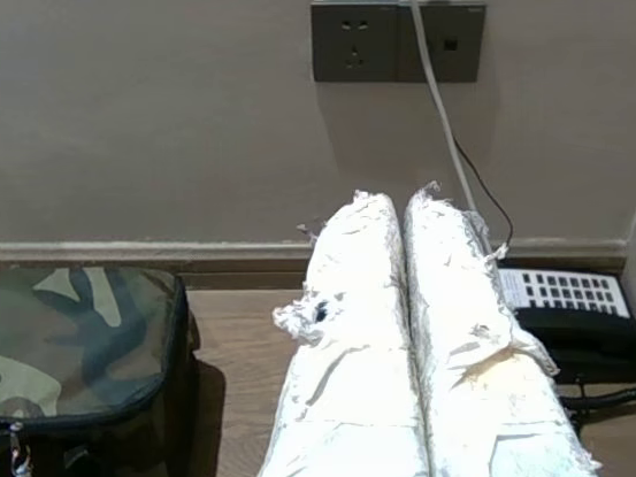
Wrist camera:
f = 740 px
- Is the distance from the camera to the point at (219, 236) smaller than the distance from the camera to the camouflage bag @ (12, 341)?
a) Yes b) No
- b) No
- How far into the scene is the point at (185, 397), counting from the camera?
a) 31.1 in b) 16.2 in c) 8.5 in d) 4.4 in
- a) 31.1 in
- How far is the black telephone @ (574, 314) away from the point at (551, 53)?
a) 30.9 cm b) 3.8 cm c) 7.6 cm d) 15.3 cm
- a) 30.9 cm
